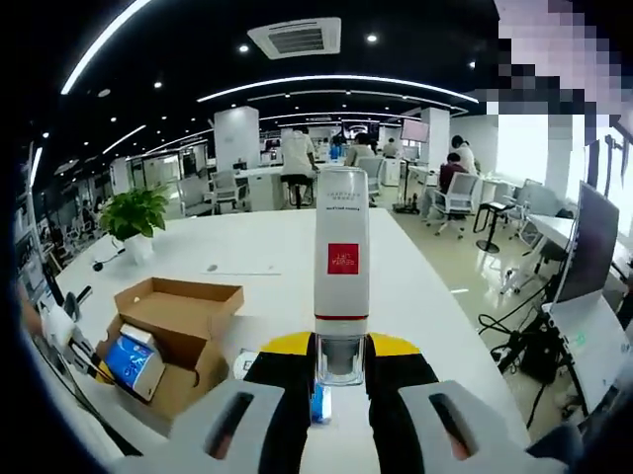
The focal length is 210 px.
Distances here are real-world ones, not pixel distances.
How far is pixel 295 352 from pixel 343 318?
3.1 cm

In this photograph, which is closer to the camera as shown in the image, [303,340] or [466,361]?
[303,340]

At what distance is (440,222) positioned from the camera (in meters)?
2.965

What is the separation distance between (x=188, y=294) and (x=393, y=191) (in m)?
4.526

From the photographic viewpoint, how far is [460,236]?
2651 mm

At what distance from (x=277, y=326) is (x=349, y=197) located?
375mm

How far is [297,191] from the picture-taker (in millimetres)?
2814

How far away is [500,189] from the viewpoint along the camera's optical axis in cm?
294.2

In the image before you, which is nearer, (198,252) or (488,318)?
(198,252)

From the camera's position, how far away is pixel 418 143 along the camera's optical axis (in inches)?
123.10

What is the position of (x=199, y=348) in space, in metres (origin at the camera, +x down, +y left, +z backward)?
(0.178, 0.223, -0.262)

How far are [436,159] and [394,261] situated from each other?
5.026 metres

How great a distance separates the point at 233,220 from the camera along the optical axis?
1010mm

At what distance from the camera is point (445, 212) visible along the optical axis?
2.451 meters

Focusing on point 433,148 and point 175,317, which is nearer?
point 175,317

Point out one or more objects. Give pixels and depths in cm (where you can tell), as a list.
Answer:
- tall white cylinder [342, 267]: 10.3 cm
- potted plant [134, 219]

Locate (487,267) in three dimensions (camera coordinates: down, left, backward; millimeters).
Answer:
(304, -1815, -1972)

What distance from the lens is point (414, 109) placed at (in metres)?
4.917
